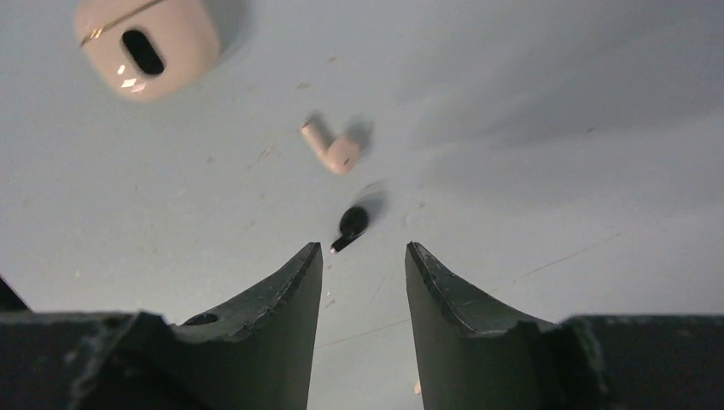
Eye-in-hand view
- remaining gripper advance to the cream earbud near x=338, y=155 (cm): 5
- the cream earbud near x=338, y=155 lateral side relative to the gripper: left
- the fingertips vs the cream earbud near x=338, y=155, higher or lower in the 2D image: lower
